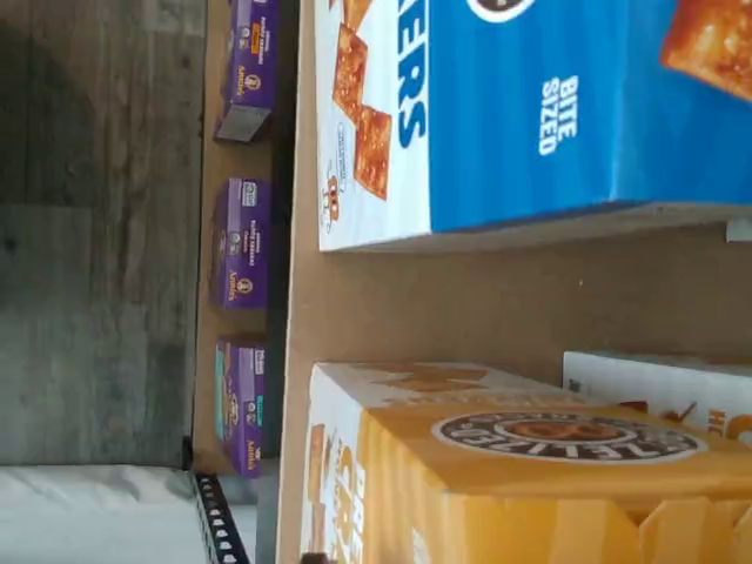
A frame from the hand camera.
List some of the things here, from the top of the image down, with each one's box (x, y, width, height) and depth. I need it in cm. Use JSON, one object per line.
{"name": "blue cracker box", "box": [315, 0, 437, 250], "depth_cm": 16.4}
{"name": "purple snack box", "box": [215, 0, 62, 142], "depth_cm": 75.3}
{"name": "purple snack box", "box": [212, 179, 59, 130], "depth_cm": 75.0}
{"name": "purple snack box", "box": [215, 338, 51, 140], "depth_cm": 75.4}
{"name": "white box", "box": [563, 351, 189, 94], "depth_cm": 26.5}

